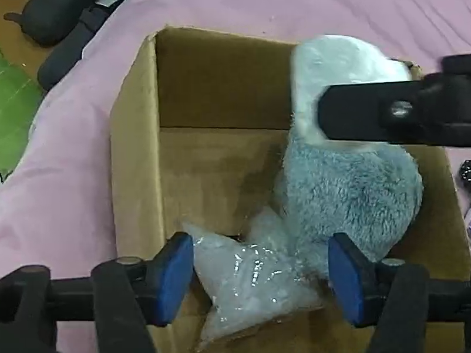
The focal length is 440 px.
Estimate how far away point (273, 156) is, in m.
0.28
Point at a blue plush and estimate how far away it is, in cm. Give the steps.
Location: (366, 195)
Endpoints: (277, 198), (412, 219)
Apparent span = √((412 - 277)² + (219 - 198)²) = 137 px
True span ≈ 7.2 cm
Depth = focal length × true span / apparent span = 440 × 7.2 / 137 = 23.1 cm
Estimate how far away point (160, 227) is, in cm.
14.6
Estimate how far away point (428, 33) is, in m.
0.43
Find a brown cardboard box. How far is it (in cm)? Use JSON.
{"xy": [199, 121], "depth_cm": 26.1}
